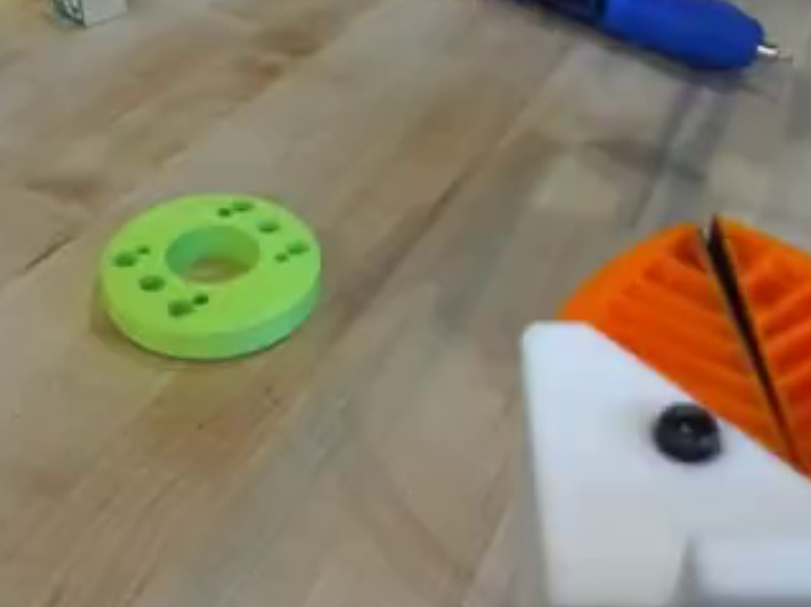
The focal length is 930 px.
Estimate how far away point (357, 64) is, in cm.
57.1
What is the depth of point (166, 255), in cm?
38.7
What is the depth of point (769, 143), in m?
0.56
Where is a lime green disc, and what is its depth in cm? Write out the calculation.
Pixel: (207, 265)
Edges: (100, 278), (319, 278)
Size in pixels = 319 - 100 = 219 px
Actual size ≈ 8.6 cm
Distance = focal length * actual size / size in pixels = 930 * 8.6 / 219 = 36.5 cm
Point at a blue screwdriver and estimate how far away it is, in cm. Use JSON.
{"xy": [687, 24], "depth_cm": 60.3}
